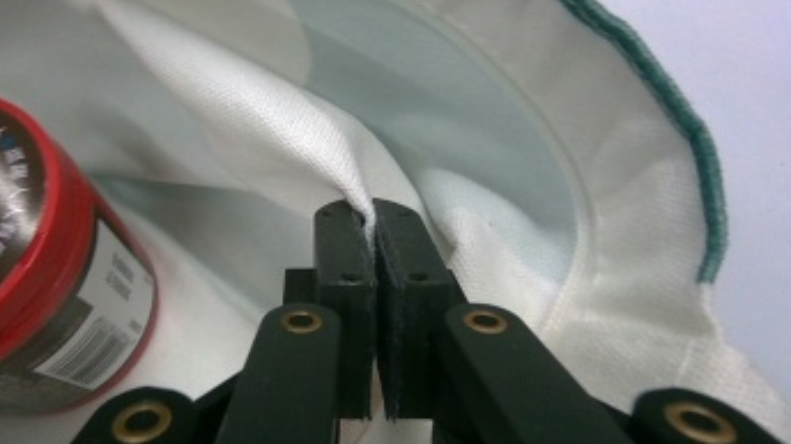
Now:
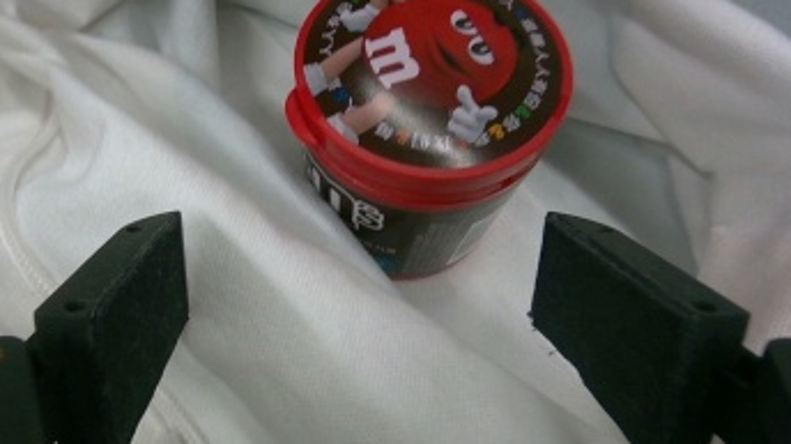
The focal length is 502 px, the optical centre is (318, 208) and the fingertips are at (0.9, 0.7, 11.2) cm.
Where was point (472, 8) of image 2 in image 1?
out of view
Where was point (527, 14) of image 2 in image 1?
[17, 141]
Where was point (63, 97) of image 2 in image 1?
out of view
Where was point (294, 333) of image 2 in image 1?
out of view
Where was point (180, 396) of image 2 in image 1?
out of view
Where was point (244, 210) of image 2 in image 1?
out of view
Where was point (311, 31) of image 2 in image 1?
out of view
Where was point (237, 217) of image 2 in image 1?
out of view
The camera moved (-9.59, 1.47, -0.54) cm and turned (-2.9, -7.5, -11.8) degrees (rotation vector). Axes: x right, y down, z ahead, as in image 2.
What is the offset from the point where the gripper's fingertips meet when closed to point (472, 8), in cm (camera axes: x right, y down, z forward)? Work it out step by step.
Match in image 1: out of view, so can't triangulate
Estimated depth ≈ 11.8 cm
Right of the camera = (x − centre x) × depth / focal length = (472 − 318) × 11.8 / 502 = 3.6 cm
Down from the camera = (y − centre y) × depth / focal length = (8 − 208) × 11.8 / 502 = -4.7 cm
Offset = (right, down, depth) − fingertips = (3.6, -4.7, 11.8) − (0.9, 0.7, 11.2) = (2.7, -5.4, 0.6) cm
Between the fingers? no
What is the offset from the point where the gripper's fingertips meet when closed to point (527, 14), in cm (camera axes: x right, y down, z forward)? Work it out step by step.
Match in image 1: (17, 141)
Lens distortion: small
With the camera's turn undone = (17, 141) rotated by (2.9, 7.5, 11.8) degrees = (118, 70)
Disparity in x = 118 − 527 = -409 px
Pixels from centre = 118 − 318 = -200 px
Depth = (focal length × move right − pixels from centre × move ahead) / disparity = (502 × (-9.59) − (-200) × (-0.54)) / (-409) = (-4814.18 − 108) / (-409) = -4922.18 / (-409) = 12.0 cm
Right of the camera = (x − centre x) × depth / focal length = (527 − 318) × 12.0 / 502 = 5.0 cm
Down from the camera = (y − centre y) × depth / focal length = (14 − 208) × 12.0 / 502 = -4.6 cm
Offset = (right, down, depth) − fingertips = (5.0, -4.6, 12.0) − (0.9, 0.7, 11.2) = (4.1, -5.3, 0.8) cm
Between the fingers? no
